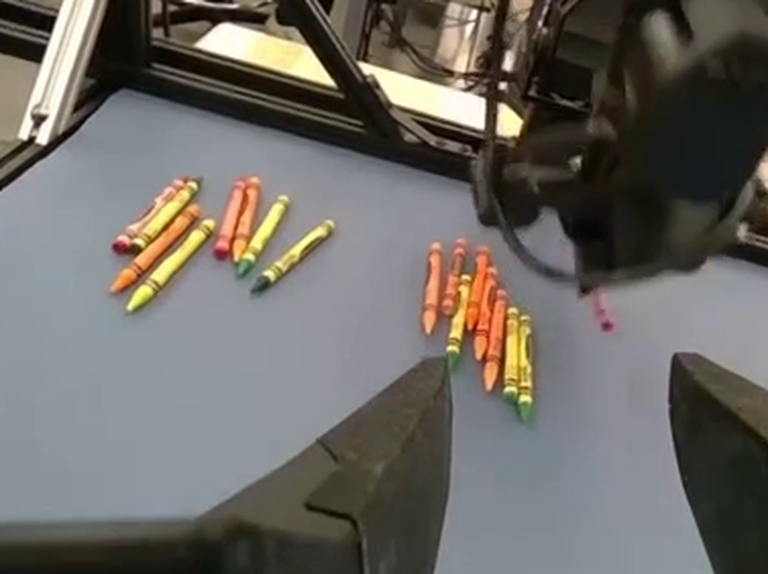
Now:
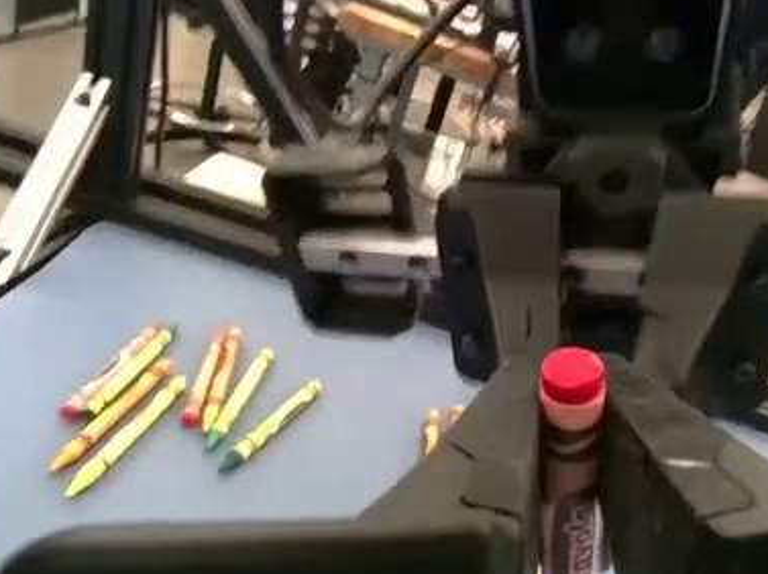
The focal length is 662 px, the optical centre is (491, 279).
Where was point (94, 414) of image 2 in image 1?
[141, 248]
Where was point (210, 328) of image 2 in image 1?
[232, 178]
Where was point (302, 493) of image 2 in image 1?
[323, 308]
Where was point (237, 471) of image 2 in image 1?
[267, 290]
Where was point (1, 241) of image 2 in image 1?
[36, 107]
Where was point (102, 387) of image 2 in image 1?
[144, 227]
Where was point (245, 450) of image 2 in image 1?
[272, 275]
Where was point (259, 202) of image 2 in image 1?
[266, 65]
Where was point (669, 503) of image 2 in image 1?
on the gripper
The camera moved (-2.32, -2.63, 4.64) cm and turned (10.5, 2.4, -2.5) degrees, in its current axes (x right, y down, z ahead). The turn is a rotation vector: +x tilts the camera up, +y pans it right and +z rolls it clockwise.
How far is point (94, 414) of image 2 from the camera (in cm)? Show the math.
Match in image 1: (141, 248)
Lens distortion: small
With the camera's turn undone = (141, 248) rotated by (-10.5, -2.4, 2.5) degrees = (101, 354)
Shift in y = 354 − 414 = -60 px
Pixels from centre = 354 − 279 = 75 px
Depth = (focal length × move down − pixels from centre × move ahead) ÷ shift = (662 × (-2.63) − 75 × 4.64) ÷ (-60) = (-1741.06 − 348) ÷ (-60) = -2089.06 ÷ (-60) = 34.8 cm
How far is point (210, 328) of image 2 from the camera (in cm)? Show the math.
Match in image 1: (232, 178)
Lens distortion: small
With the camera's turn undone = (232, 178) rotated by (-10.5, -2.4, 2.5) degrees = (205, 288)
Shift in y = 288 − 328 = -40 px
Pixels from centre = 288 − 279 = 9 px
Depth = (focal length × move down − pixels from centre × move ahead) ÷ shift = (662 × (-2.63) − 9 × 4.64) ÷ (-40) = (-1741.06 − 41.76) ÷ (-40) = -1782.82 ÷ (-40) = 44.6 cm
